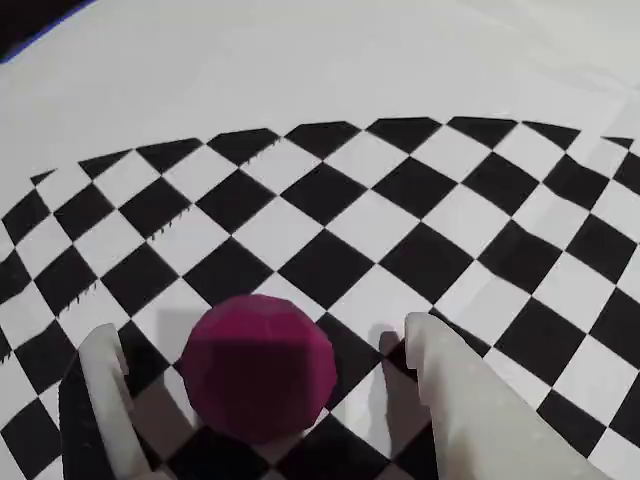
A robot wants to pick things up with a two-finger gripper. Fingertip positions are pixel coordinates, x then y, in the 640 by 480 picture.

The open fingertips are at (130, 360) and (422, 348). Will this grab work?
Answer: Yes

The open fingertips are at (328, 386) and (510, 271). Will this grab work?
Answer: No

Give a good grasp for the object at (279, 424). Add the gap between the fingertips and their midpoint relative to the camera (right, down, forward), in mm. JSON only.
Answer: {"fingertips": [[165, 437], [375, 343]], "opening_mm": 57, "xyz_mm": [-21, 37, 123]}

